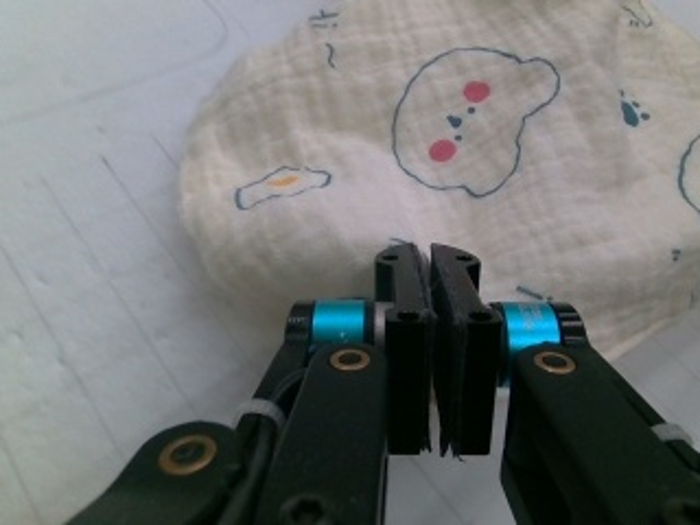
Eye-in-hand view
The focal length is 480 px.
the surface at (488, 232) distance from the surface at (25, 176) ... 0.154 meters
more distant: the surface at (504, 224) or the surface at (25, 176) ... The surface at (25, 176)
estimated 3D distance, the surface at (342, 351) to the surface at (648, 178) ... 0.115 meters
deeper object, the surface at (648, 178) vs the surface at (176, 127) ... The surface at (176, 127)
camera depth of the surface at (342, 351) ... 0.072 meters
the surface at (508, 287) depth from viewpoint ... 0.124 meters
